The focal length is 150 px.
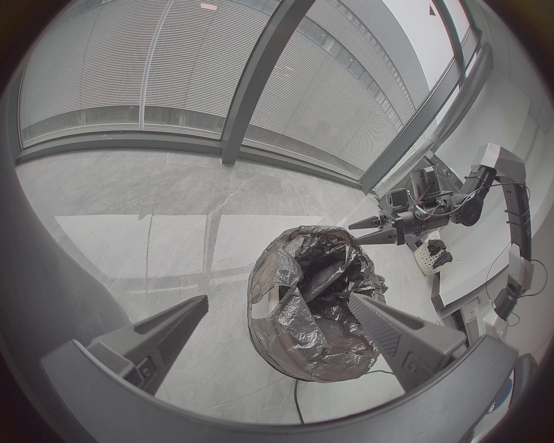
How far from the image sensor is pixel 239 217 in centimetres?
51.8

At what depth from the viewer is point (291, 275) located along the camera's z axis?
0.165m

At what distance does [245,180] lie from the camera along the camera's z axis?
0.672 meters

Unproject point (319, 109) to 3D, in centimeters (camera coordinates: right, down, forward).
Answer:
(25.3, -67.1, 73.8)

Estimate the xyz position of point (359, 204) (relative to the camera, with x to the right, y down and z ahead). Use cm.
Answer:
(71.4, -14.8, 118.8)

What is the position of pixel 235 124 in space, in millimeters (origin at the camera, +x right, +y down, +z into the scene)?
(-184, -427, 571)

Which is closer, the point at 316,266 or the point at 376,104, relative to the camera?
the point at 316,266

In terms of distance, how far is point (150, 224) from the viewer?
1.142 feet

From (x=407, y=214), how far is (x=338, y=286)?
0.195 meters

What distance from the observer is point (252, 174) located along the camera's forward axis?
0.735 meters

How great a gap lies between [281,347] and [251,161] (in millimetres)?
853

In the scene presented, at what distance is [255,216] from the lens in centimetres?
56.1

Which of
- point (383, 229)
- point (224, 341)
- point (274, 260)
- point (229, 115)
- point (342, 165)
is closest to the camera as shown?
point (274, 260)

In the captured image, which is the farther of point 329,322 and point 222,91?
point 222,91

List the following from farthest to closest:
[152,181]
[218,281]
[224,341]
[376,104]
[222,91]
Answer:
1. [376,104]
2. [222,91]
3. [152,181]
4. [218,281]
5. [224,341]

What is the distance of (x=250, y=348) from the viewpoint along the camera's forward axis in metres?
0.278

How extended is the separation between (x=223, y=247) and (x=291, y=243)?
0.279 m

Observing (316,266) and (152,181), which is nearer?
(316,266)

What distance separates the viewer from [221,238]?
17.24 inches

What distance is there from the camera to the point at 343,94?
0.680 m

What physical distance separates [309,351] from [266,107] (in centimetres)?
90.4

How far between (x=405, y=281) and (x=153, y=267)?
50.90 inches

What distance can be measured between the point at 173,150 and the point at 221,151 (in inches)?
9.55
